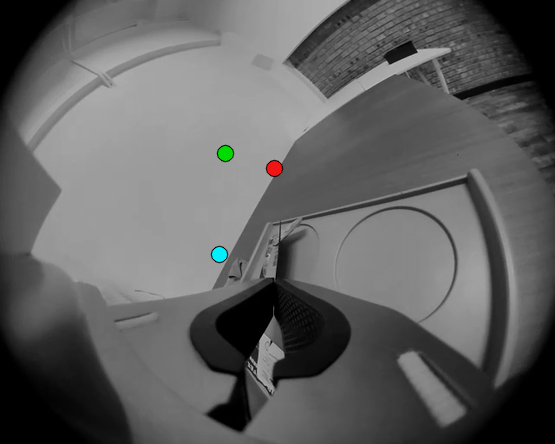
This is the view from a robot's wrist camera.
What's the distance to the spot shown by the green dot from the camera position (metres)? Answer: 0.57 meters.
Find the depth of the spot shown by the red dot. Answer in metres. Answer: 0.73 meters.
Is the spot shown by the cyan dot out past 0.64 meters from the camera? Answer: No.
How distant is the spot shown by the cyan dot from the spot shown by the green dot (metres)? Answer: 0.46 meters.
